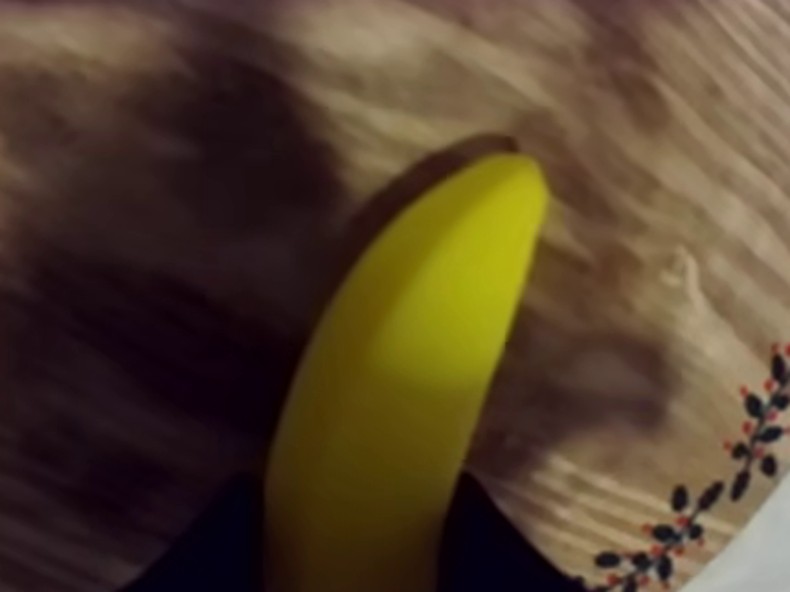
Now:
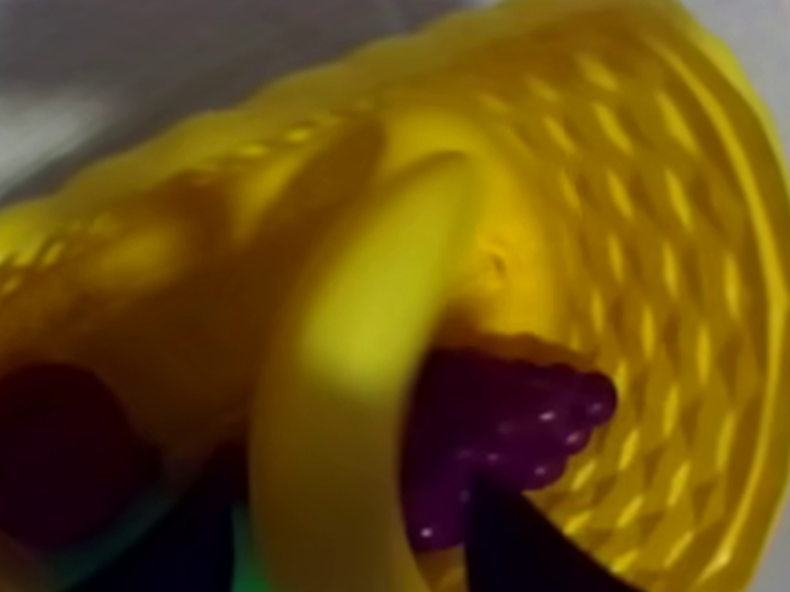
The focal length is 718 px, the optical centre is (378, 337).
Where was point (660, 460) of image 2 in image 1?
out of view
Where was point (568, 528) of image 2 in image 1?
out of view
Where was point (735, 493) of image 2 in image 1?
out of view
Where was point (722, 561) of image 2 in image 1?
out of view
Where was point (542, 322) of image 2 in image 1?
out of view
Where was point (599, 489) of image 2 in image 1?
out of view
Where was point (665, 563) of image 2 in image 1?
out of view
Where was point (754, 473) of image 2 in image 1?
out of view
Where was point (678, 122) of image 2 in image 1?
out of view
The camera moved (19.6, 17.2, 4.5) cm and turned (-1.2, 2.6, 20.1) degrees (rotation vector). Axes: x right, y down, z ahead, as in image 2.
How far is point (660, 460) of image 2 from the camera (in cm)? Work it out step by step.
In image 1: out of view, so can't triangulate
Depth by eye ≈ 21.4 cm
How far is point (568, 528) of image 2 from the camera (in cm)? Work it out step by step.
In image 1: out of view, so can't triangulate
Depth by eye ≈ 22.5 cm
